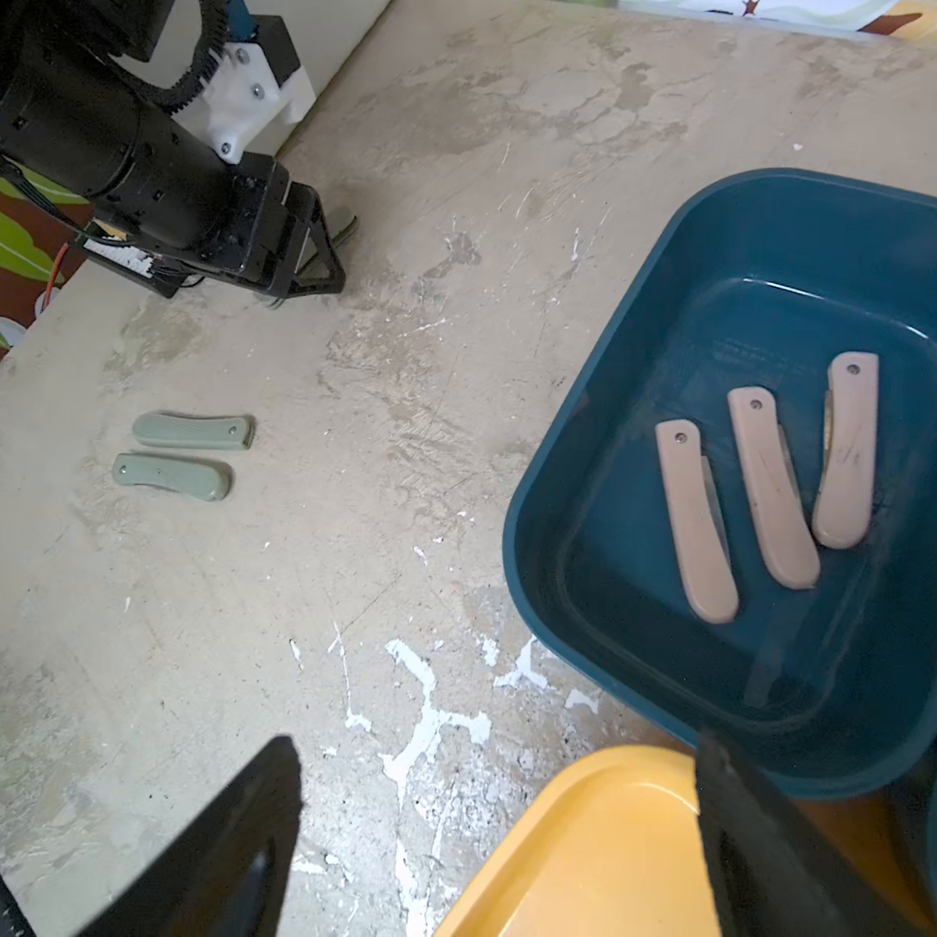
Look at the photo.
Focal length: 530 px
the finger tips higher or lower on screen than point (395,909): Higher
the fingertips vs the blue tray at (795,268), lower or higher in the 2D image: Lower
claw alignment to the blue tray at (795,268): Right: 0.164 meters and up: 0.050 meters
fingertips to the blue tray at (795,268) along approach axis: 0.243 meters
